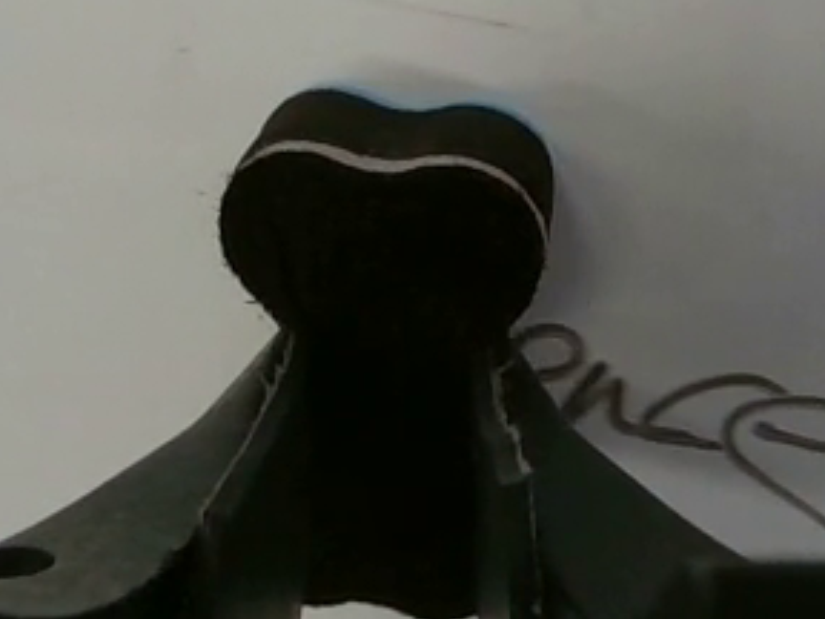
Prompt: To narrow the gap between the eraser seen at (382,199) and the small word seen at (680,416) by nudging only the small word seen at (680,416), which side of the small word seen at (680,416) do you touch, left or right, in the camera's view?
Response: Right.

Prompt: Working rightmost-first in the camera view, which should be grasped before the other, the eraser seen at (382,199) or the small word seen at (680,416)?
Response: The small word.

